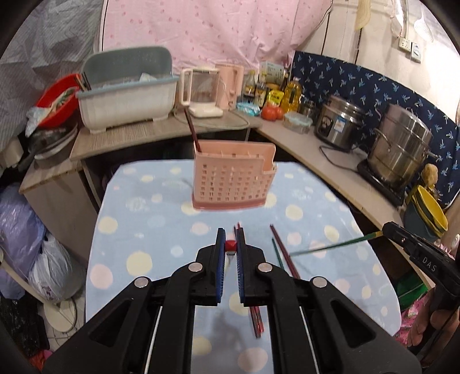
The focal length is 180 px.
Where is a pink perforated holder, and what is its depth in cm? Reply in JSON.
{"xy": [233, 174], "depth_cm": 36.2}
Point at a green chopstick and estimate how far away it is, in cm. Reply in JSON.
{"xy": [273, 242], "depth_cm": 36.5}
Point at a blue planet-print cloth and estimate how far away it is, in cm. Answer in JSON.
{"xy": [149, 231], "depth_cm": 33.5}
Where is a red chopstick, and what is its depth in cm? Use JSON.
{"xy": [286, 256], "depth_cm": 33.8}
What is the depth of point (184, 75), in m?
0.620
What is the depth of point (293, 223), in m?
0.416
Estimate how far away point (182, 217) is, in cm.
38.2
